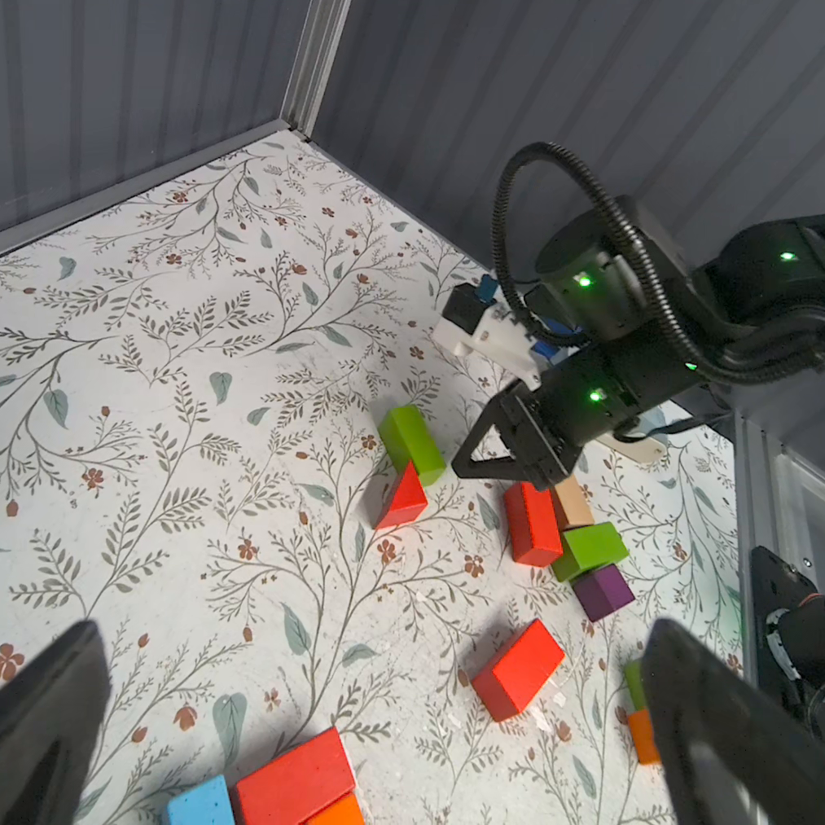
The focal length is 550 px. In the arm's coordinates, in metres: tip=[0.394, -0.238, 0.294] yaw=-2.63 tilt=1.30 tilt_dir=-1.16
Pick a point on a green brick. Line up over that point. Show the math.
Green brick: at (592, 545)
Going straight down, the gripper lands: below the picture
Error right in the picture ≈ 0.284 m
Error up in the picture ≈ 0.182 m
Picture right, in the arm's axes = (cos(yaw), sin(yaw)) = (cos(-2.63), sin(-2.63)) = (-0.872, -0.490)
Picture up, in the arm's axes = (-sin(yaw), cos(yaw)) = (0.490, -0.872)
Move = error right · picture right + error up · picture up = 0.284 · (-0.872, -0.490) + 0.182 · (0.490, -0.872) = (-0.158, -0.298) m
New position = tip + move = (0.394, -0.238) + (-0.158, -0.298) = (0.236, -0.536) m
Distance to move = √((-0.158)² + (-0.298)²) = 0.337 m
Lined up already (within 0.02 m)? 0.337 ≥ 0.02, so no
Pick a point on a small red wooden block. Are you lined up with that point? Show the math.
Small red wooden block: at (532, 517)
Going straight down, the gripper lands: below the picture
Error right in the picture ≈ 0.229 m
Error up in the picture ≈ 0.195 m
Picture right, in the arm's axes = (cos(yaw), sin(yaw)) = (cos(-2.63), sin(-2.63)) = (-0.872, -0.490)
Picture up, in the arm's axes = (-sin(yaw), cos(yaw)) = (0.490, -0.872)
Move = error right · picture right + error up · picture up = 0.229 · (-0.872, -0.490) + 0.195 · (0.490, -0.872) = (-0.104, -0.282) m
New position = tip + move = (0.394, -0.238) + (-0.104, -0.282) = (0.290, -0.520) m
Distance to move = √((-0.104)² + (-0.282)²) = 0.301 m
Lined up (within 0.02 m)? 0.301 ≥ 0.02, so no
